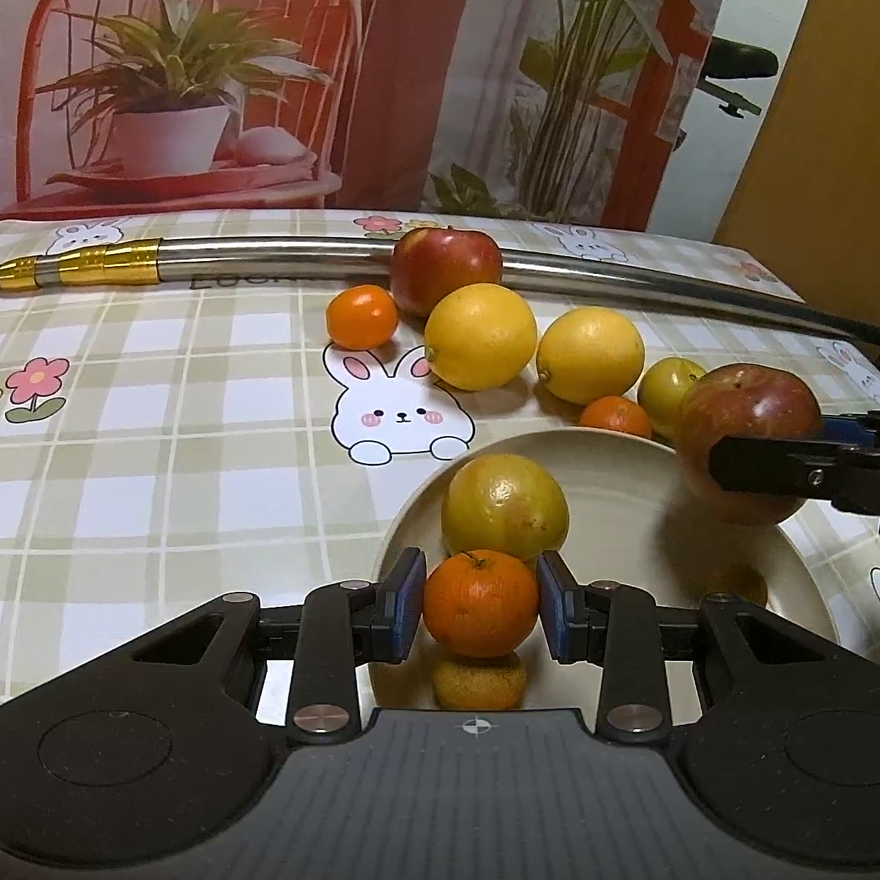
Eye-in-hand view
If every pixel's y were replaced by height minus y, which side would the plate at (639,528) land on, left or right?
right
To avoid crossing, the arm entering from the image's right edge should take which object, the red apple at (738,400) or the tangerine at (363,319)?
the red apple
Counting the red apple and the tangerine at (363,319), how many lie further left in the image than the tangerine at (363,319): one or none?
none
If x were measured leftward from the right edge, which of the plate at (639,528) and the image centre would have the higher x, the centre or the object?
the centre
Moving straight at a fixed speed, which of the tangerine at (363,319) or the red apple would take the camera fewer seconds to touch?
the red apple
